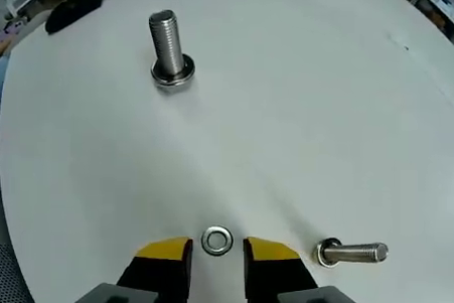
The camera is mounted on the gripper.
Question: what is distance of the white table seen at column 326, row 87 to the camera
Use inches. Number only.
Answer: 6.9

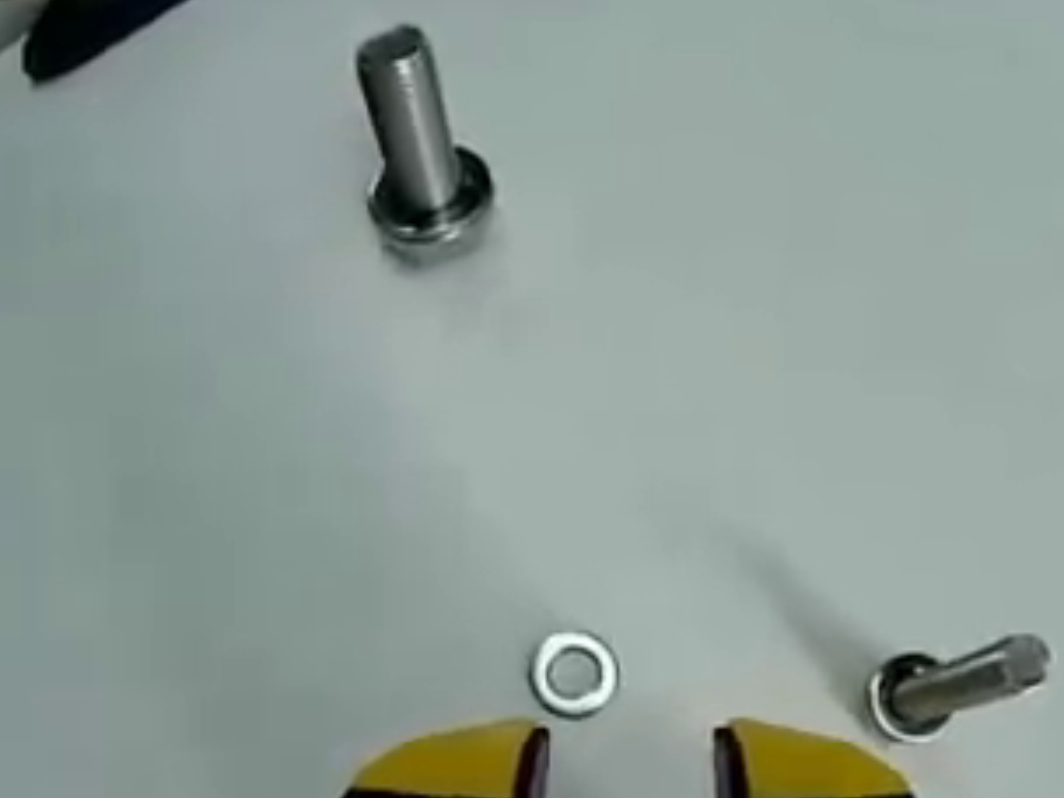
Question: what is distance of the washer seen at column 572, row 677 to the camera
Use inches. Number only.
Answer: 6.0

